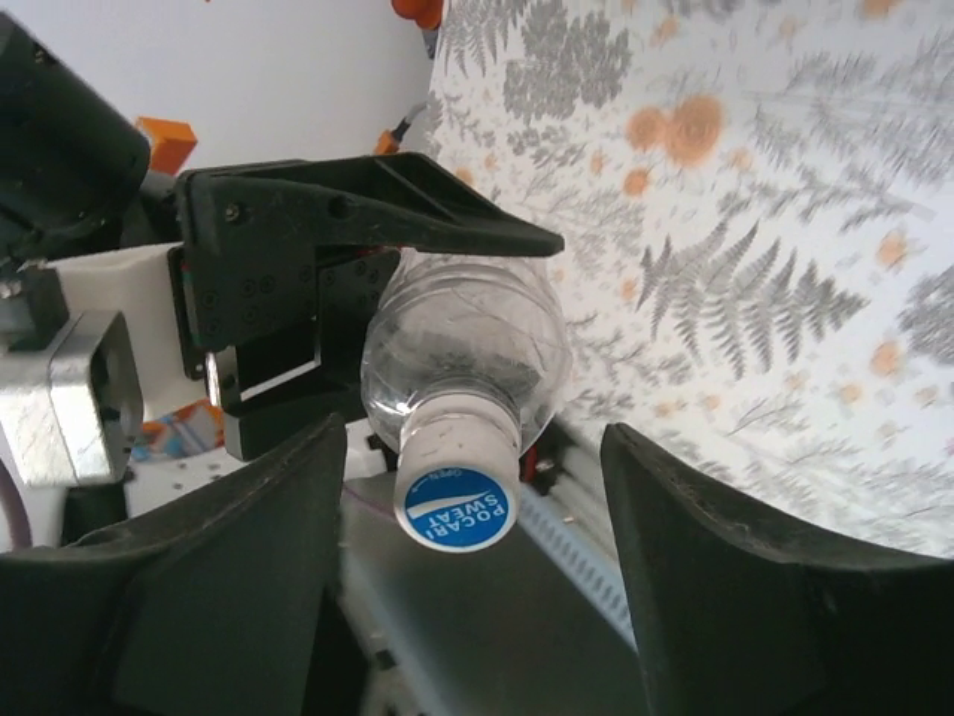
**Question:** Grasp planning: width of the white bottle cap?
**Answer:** 2.8 cm

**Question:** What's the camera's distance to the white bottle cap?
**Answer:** 13.1 cm

